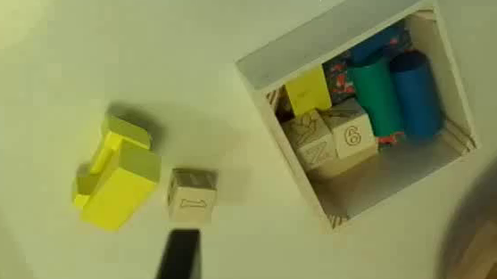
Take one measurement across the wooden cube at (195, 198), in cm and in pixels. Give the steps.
Physical size ~ 3.6 cm
Edges: (167, 197), (216, 200)
Size in pixels = sqrt((216 - 167)**2 + (200 - 197)**2) = 49 px
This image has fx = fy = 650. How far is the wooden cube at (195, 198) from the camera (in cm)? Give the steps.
Depth = focal length * physical size / size in pixels = 650 * 3.6 / 49 = 47.8 cm
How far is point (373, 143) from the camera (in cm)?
48.6
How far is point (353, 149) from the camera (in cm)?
48.3
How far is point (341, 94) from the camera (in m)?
0.482
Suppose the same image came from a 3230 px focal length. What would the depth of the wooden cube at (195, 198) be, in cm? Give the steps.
Depth = focal length * physical size / size in pixels = 3230 * 3.6 / 49 = 237.3 cm
